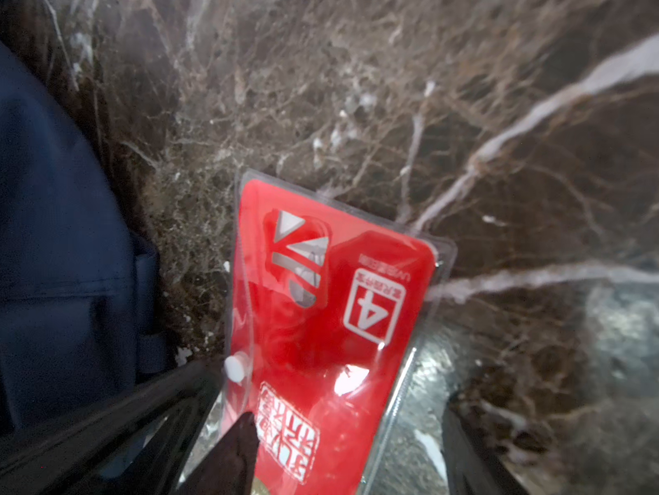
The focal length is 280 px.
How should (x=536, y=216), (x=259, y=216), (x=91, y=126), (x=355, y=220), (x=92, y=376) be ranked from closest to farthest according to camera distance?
(x=536, y=216)
(x=355, y=220)
(x=259, y=216)
(x=92, y=376)
(x=91, y=126)

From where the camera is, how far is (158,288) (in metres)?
0.178

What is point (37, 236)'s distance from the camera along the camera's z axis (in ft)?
0.472

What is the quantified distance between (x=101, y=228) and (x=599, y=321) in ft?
0.675

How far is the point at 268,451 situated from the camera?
136 mm

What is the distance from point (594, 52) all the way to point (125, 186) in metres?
0.216

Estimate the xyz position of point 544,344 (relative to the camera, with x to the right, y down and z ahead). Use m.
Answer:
(0.062, 0.026, 0.075)

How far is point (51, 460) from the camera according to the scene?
93 mm

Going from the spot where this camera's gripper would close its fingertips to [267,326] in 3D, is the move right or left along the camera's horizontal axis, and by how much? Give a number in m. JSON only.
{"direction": "left", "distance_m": 0.032}

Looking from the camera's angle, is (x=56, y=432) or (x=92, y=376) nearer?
(x=56, y=432)

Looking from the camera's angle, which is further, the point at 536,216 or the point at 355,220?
the point at 355,220

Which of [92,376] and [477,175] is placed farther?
[92,376]

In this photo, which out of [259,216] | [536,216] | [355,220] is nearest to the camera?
[536,216]

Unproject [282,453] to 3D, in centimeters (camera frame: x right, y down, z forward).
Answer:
(-2.1, 9.0, 13.0)

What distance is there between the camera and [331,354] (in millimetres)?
106

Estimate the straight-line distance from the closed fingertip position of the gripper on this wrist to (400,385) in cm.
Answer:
2.3

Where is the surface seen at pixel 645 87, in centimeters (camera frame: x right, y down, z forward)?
(6.9, -3.3, 5.6)

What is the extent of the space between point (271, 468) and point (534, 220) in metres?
0.151

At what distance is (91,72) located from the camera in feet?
0.557

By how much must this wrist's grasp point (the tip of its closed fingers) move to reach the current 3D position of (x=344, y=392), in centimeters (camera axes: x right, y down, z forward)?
(0.1, 0.2, 1.3)

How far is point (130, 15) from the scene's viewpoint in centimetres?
14.2

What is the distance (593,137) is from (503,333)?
0.053 metres

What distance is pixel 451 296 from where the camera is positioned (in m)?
0.086

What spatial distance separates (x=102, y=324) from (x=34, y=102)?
10.9 cm

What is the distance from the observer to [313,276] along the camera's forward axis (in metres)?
0.104

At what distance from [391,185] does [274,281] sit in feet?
0.192

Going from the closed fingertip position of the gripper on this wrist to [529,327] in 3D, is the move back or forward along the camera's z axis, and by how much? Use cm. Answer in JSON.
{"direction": "back", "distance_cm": 1.8}
